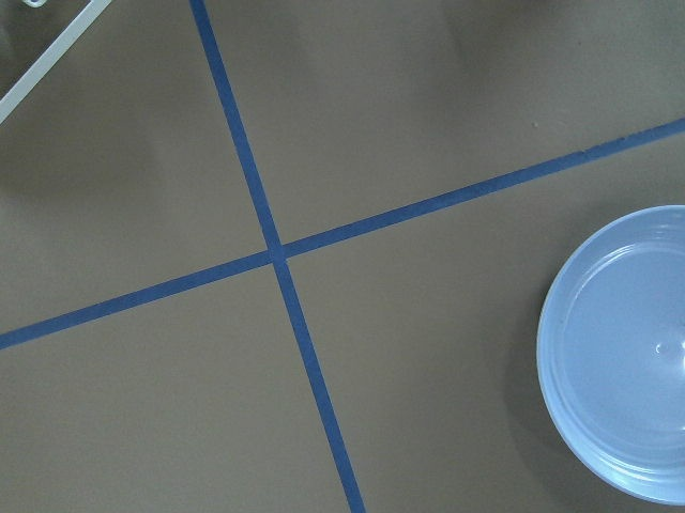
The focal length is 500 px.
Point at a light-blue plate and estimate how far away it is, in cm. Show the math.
Position in the image: (625, 353)
Edges: (610, 222), (610, 484)
Apparent size = 484 − 222 = 262 px
Physical size ≈ 18.4 cm
Distance from the camera = focal length × physical size / apparent size = 500 × 18.4 / 262 = 35.1 cm
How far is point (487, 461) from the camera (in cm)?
35.5
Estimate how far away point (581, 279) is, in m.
0.357
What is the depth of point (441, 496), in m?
0.354
